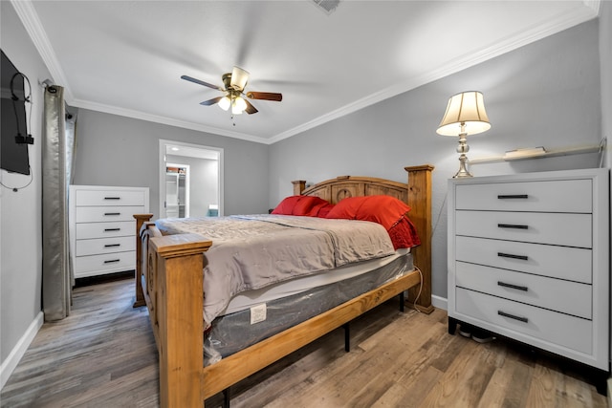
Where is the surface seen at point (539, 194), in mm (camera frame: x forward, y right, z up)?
(1409, 1404, 57)

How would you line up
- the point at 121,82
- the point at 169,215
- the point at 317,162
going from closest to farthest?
the point at 121,82, the point at 317,162, the point at 169,215

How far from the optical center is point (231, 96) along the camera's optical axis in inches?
91.7

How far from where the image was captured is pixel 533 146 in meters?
1.82

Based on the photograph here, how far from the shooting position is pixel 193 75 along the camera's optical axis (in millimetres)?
2441

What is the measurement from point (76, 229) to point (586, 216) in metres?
4.45

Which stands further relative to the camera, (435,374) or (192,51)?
(192,51)

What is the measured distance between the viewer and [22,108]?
1.52 m

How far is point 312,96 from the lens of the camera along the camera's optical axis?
2928mm

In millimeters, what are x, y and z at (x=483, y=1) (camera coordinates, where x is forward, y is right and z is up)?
(1551, 1172, 1339)

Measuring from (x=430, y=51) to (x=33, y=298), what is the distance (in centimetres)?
378

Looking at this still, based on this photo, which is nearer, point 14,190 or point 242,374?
point 242,374

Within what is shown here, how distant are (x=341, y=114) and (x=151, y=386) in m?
3.38

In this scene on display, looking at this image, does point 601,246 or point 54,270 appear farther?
point 54,270

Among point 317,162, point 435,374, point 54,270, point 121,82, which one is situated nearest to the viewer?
point 435,374

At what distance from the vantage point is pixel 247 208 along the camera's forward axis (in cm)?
465

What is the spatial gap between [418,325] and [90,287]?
143 inches

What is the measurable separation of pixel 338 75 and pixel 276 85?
0.71 m

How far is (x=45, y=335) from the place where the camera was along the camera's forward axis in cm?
177

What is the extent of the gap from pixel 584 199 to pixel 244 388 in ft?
6.92

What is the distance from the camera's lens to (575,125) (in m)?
1.65

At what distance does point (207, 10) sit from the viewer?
163 centimetres

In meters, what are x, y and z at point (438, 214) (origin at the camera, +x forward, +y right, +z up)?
(2.31, 1.30, -0.10)
